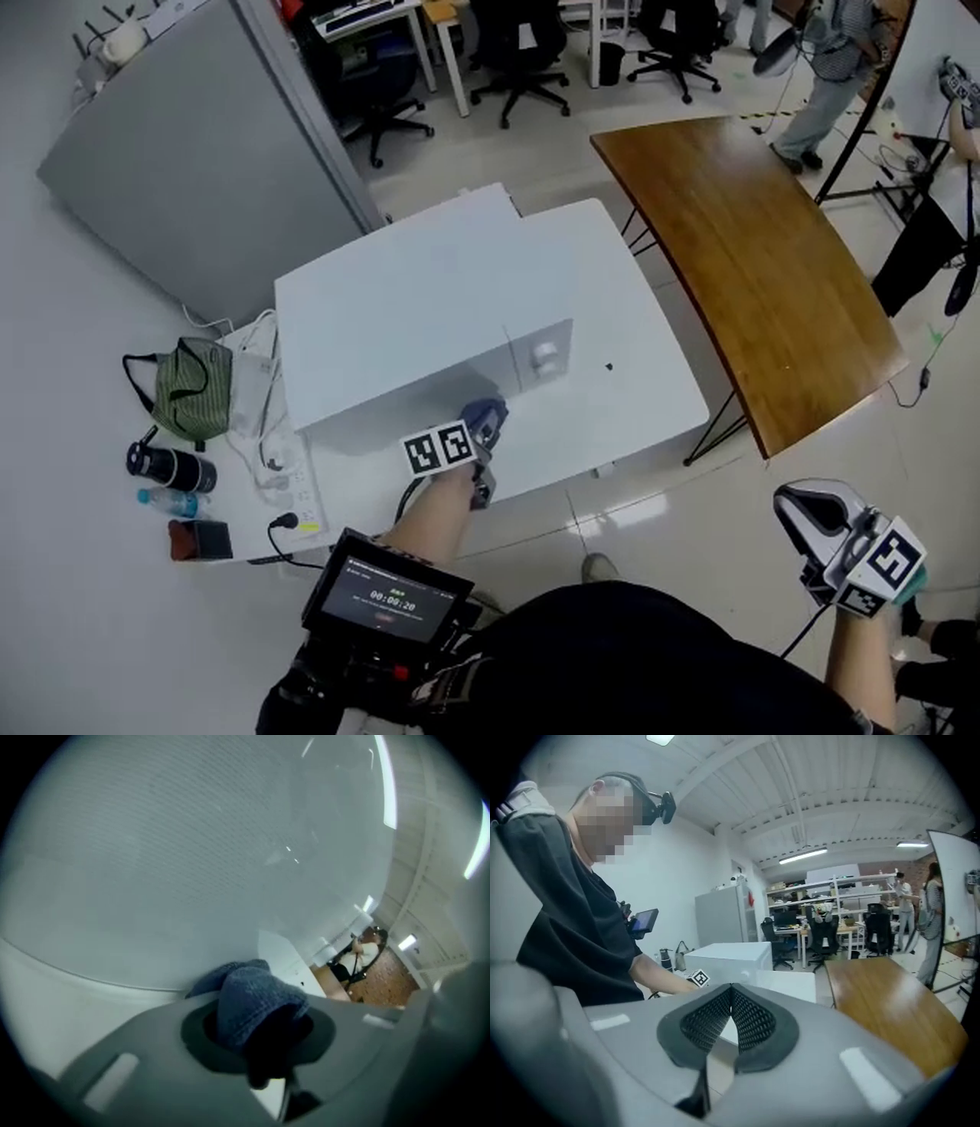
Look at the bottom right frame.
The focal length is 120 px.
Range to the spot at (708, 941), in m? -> 1.215 meters
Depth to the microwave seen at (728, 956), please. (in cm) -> 53.9 centimeters
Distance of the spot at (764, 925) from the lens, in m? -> 2.338 meters
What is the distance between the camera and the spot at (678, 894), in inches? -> 47.1 inches
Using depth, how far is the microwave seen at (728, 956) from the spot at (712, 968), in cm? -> 11.0 centimeters
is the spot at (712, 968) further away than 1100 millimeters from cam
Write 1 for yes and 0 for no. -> 0
